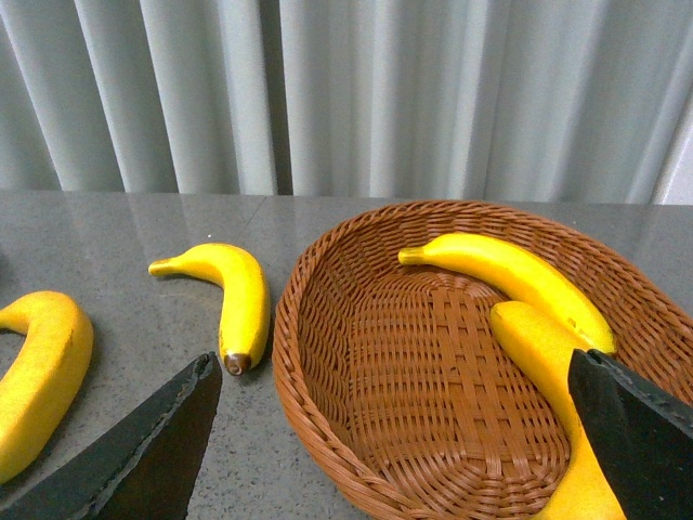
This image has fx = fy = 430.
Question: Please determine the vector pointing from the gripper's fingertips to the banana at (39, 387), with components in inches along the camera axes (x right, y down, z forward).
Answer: (-7.8, 2.1, 6.4)

